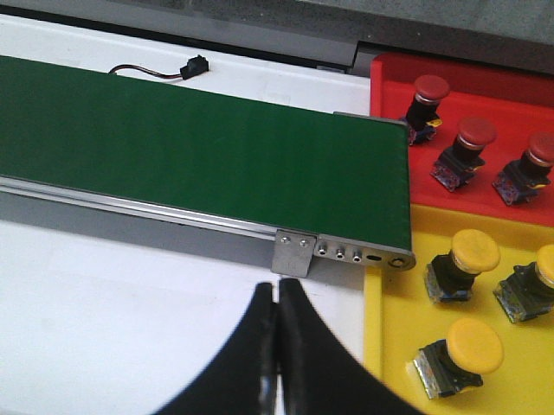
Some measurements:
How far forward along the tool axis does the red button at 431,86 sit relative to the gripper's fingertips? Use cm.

37.8

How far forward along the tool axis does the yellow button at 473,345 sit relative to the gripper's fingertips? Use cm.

13.9

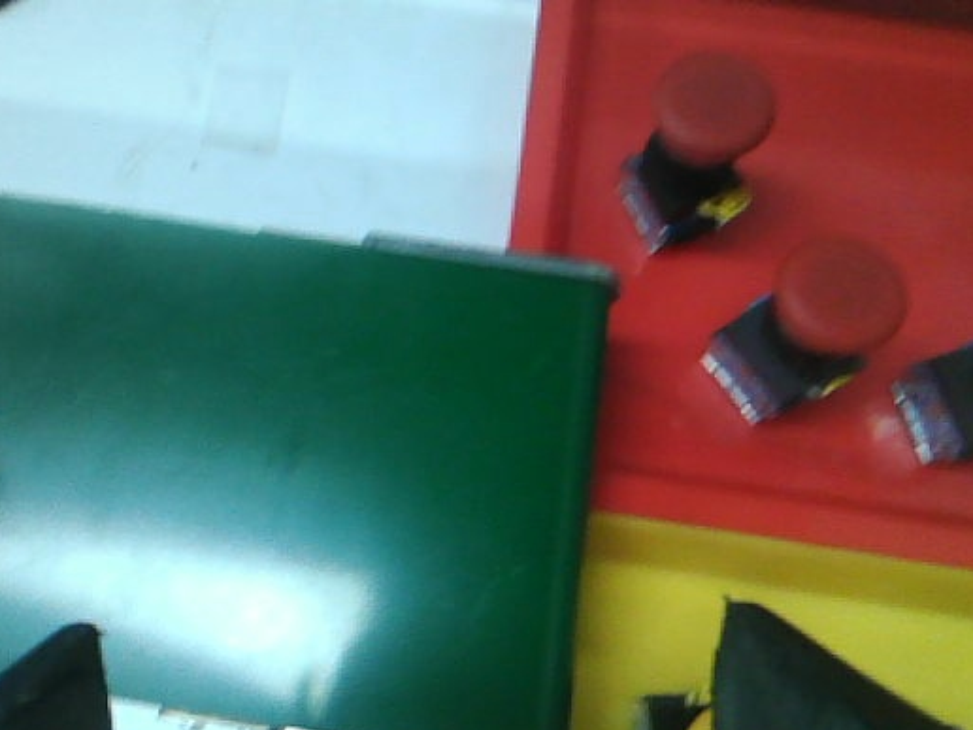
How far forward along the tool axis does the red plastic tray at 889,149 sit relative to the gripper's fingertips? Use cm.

29.1

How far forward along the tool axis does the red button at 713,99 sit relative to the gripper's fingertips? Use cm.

21.5

